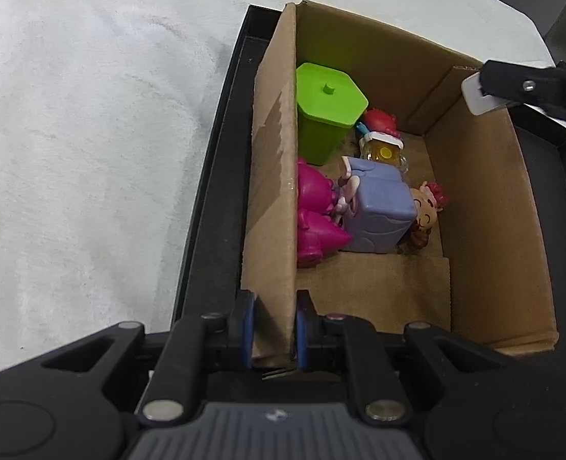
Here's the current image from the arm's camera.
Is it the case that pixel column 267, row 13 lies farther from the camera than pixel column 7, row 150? yes
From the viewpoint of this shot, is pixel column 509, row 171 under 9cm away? no
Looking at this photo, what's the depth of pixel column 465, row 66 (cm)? around 22.3cm
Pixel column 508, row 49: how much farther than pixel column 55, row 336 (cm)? around 27.2cm
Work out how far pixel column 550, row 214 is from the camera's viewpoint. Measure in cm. around 33.6cm
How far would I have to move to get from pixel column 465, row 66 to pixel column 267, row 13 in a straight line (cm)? around 16.8cm
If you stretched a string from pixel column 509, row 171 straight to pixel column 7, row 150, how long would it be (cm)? around 33.0cm
